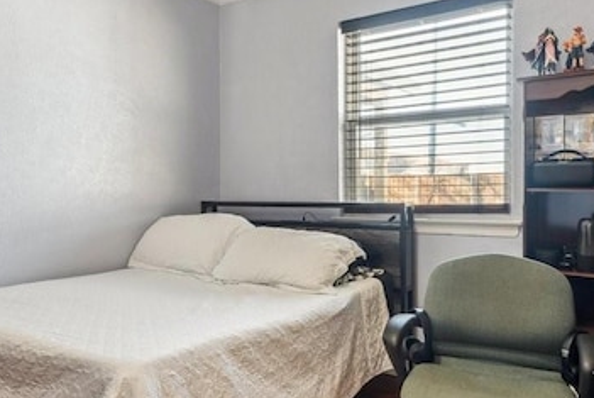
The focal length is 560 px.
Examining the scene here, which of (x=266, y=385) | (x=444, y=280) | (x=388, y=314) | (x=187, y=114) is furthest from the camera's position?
(x=187, y=114)

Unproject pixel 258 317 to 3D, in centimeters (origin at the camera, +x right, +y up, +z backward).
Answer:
(-16, -45, -216)

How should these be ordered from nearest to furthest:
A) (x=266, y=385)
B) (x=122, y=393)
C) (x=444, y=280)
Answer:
(x=122, y=393) < (x=266, y=385) < (x=444, y=280)

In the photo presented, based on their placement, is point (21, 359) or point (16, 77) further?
point (16, 77)

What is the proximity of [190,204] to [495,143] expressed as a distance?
187cm

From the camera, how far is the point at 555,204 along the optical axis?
2860mm

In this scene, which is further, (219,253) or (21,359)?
(219,253)

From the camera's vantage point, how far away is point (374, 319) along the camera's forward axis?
9.32 ft

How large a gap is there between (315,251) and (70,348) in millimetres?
1383

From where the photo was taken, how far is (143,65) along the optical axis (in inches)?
131

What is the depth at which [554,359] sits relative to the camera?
92.2 inches

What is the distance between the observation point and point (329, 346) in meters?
2.41

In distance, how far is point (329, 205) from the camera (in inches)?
134

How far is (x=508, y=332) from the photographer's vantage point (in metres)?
2.36

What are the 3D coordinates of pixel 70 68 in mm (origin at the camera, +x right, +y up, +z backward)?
(-1216, 699, -2877)

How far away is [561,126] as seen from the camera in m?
2.76

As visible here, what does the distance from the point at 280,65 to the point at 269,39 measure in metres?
0.20

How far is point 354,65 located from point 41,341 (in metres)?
2.45

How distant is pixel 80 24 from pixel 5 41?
0.48 m

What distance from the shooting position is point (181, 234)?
320 centimetres

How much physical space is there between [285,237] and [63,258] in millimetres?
1189

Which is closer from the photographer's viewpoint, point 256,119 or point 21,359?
point 21,359

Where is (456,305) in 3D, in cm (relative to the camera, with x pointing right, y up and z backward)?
(65, -44, -245)
